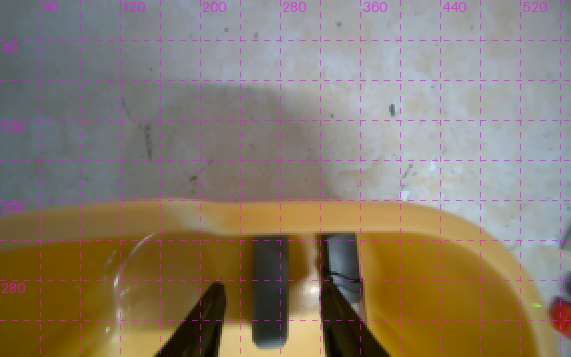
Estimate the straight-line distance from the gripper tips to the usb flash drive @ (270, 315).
0.5 inches.

